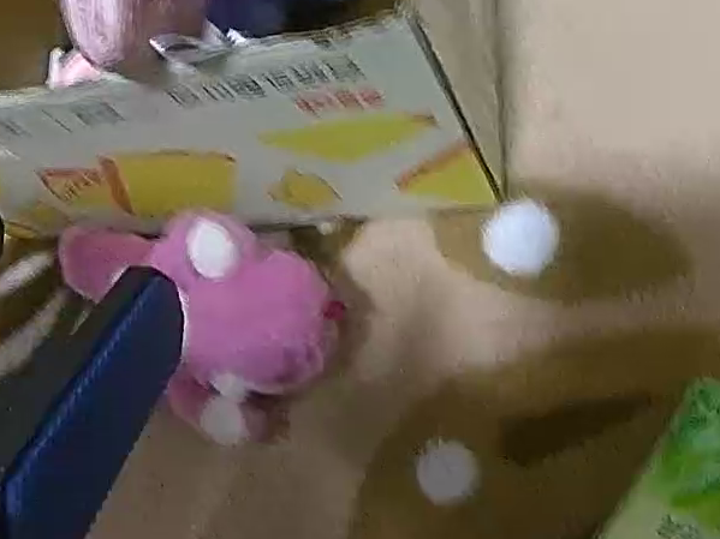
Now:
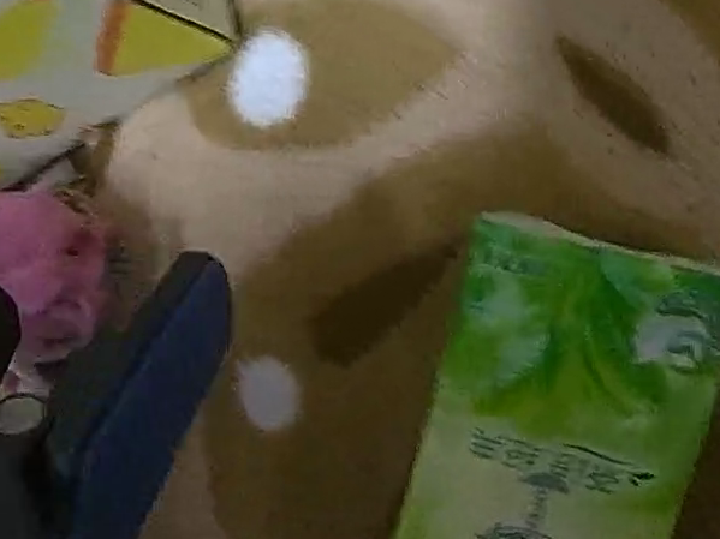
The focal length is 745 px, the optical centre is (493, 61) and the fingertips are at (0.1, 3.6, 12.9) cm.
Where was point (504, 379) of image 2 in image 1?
[697, 485]
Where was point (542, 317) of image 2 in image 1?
out of view
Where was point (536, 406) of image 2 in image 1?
[712, 506]
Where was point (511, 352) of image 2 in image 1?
[707, 468]
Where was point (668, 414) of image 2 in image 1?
out of view
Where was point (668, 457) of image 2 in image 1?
out of view
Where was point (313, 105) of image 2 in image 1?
[554, 268]
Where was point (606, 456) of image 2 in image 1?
out of view
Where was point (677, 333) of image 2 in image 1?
out of view
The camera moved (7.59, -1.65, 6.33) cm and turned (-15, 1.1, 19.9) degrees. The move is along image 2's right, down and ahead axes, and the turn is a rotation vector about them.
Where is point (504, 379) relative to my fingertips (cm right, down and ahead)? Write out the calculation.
Match in image 1: (697, 485)
Lens distortion: too large to triangulate
Depth: about 12.8 cm
Right of the camera: about 0.2 cm
Down from the camera: about 5.9 cm
From the fingertips = (right, down, depth) - fingertips = (0.2, 5.9, 12.8) - (0.1, 3.6, 12.9) = (0.1, 2.3, -0.1) cm
Would the fingertips close on that exact spot? no
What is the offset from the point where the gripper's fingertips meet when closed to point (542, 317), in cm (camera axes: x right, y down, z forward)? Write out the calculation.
Match in image 1: out of view, so can't triangulate
Depth: about 12.9 cm
Right of the camera: about 0.9 cm
Down from the camera: about 4.6 cm
From the fingertips = (right, down, depth) - fingertips = (0.9, 4.6, 12.9) - (0.1, 3.6, 12.9) = (0.8, 1.0, 0.0) cm
Would the fingertips close on that exact spot? yes
